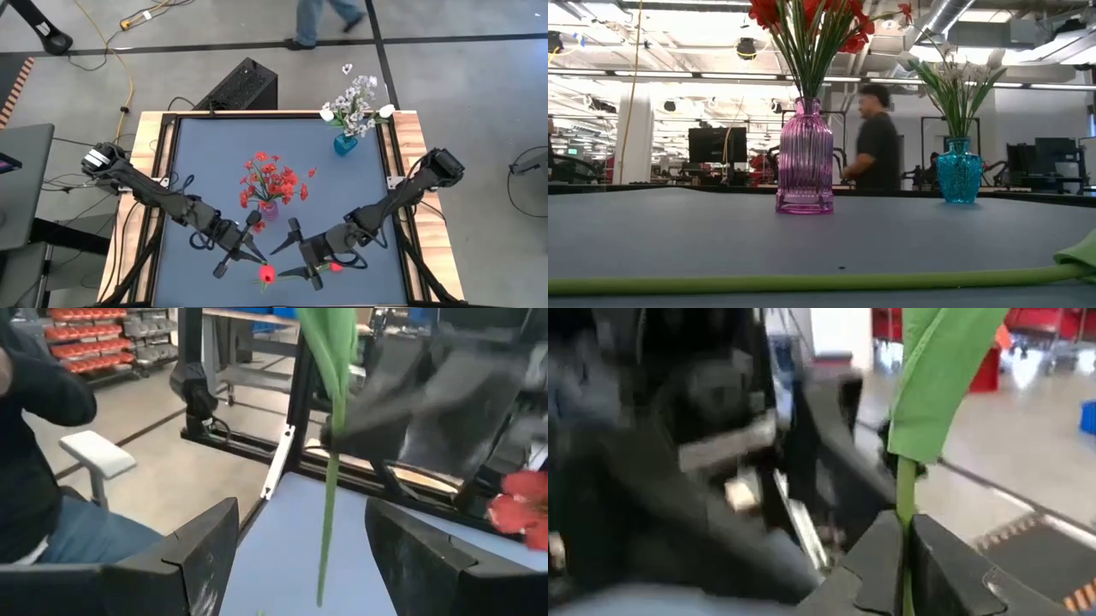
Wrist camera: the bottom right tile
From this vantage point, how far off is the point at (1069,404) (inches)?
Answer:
133.3 in
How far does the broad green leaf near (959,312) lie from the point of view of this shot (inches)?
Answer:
3.6 in
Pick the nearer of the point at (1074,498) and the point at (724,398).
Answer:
the point at (724,398)
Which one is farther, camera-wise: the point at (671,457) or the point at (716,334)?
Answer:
the point at (716,334)
